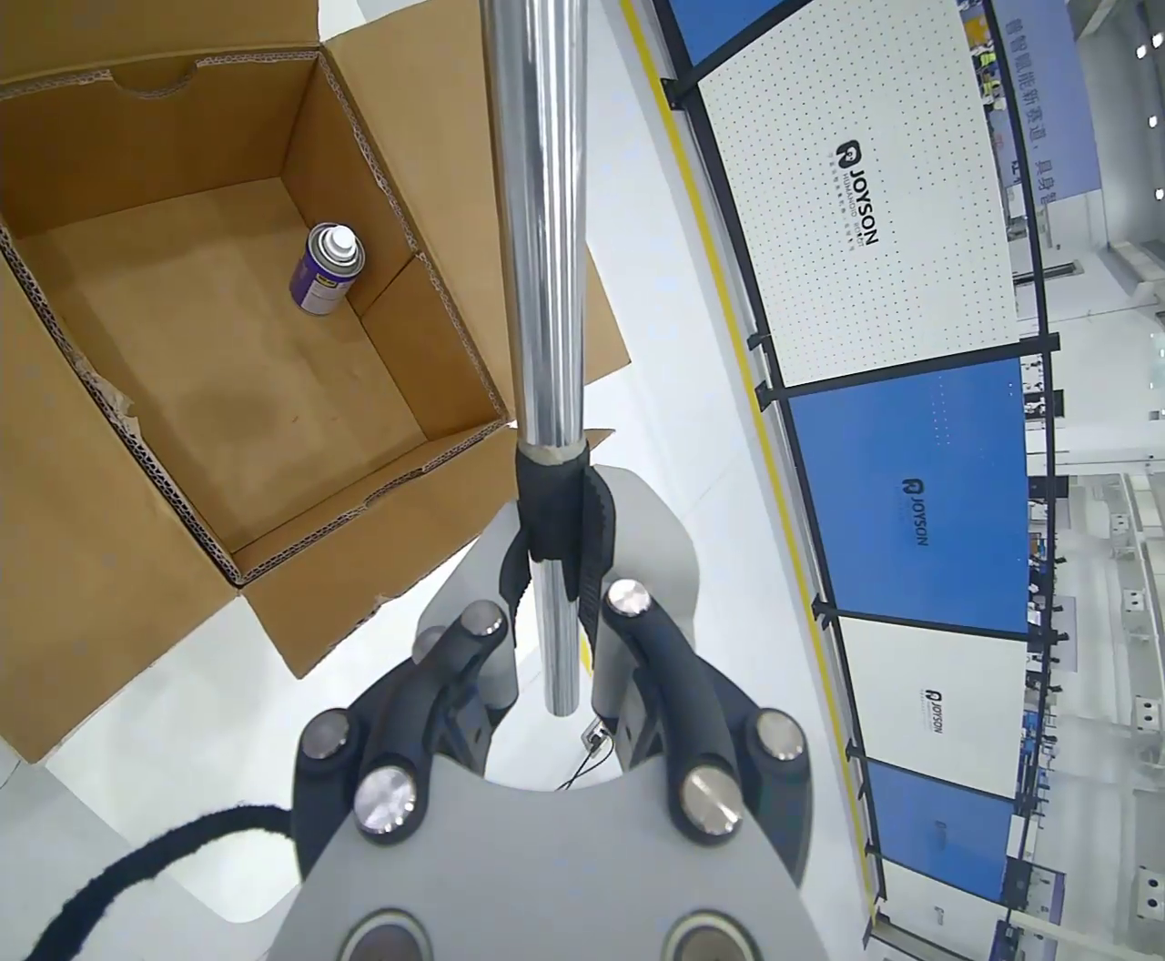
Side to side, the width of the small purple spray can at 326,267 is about 0.045 meters.
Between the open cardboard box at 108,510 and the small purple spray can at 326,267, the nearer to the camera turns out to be the open cardboard box.
